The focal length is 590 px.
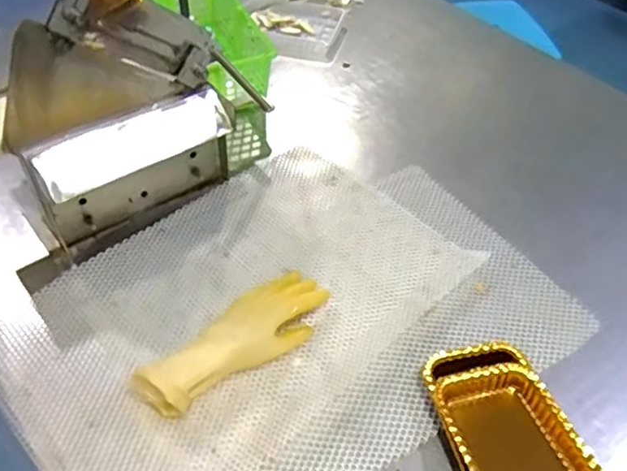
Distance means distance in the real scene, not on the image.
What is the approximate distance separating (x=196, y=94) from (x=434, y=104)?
0.46m

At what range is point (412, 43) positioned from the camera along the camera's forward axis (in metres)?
1.16

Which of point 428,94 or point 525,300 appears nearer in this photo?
point 525,300

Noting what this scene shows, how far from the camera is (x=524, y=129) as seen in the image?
37.60 inches

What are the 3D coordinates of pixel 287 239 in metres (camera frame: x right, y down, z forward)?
(-0.034, 0.006, 0.783)

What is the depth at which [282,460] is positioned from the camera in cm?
58.3

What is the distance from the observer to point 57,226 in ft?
2.39

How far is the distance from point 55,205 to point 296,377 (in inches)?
13.66

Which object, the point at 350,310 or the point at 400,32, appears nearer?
the point at 350,310

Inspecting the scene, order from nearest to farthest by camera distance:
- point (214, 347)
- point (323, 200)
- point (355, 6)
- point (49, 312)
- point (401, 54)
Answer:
point (214, 347), point (49, 312), point (323, 200), point (401, 54), point (355, 6)

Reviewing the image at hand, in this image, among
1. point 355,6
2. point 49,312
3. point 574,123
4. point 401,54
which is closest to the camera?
point 49,312

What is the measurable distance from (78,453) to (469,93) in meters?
0.82

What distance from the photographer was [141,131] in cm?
72.3

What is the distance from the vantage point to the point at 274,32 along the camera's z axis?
1.15 m

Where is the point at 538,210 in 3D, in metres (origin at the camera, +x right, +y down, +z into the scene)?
(0.335, -0.037, 0.873)

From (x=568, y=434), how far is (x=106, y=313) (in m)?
0.52

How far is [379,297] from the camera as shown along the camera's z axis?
2.389ft

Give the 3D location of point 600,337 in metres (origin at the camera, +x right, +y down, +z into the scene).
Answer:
(0.355, 0.126, 0.726)

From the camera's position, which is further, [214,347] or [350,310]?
[350,310]

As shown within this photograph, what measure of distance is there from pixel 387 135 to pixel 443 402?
0.49 meters

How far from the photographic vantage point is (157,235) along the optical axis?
2.582 ft

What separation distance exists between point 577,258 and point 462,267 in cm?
18.6

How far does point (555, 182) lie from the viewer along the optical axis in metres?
0.89
